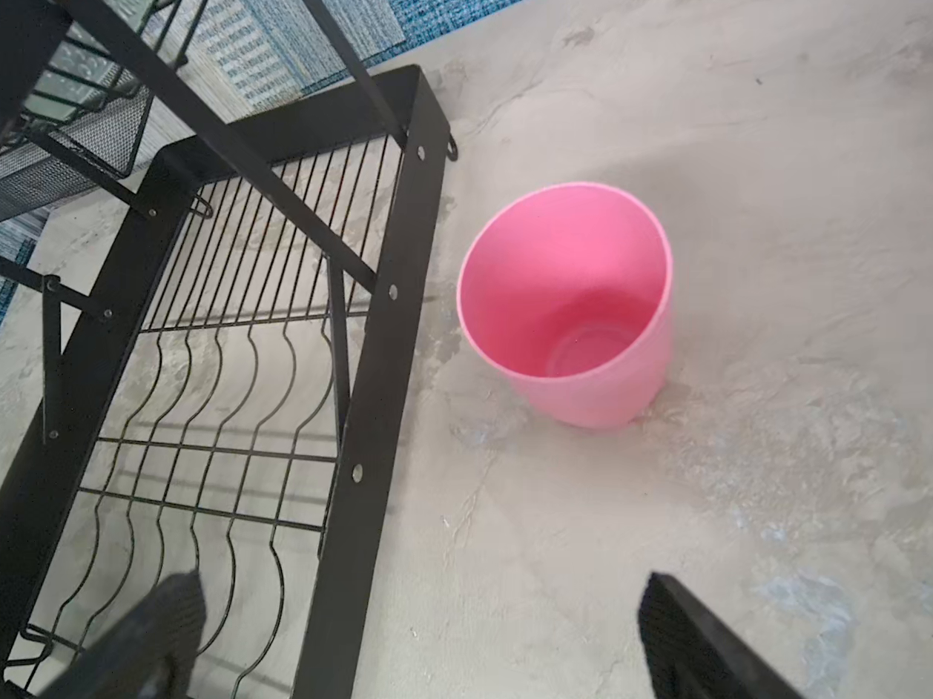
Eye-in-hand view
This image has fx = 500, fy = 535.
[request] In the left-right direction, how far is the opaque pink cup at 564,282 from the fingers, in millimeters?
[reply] Right by 75 mm
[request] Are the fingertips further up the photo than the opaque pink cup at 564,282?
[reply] No
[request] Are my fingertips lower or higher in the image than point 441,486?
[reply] Lower
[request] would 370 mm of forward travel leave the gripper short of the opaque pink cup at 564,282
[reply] No
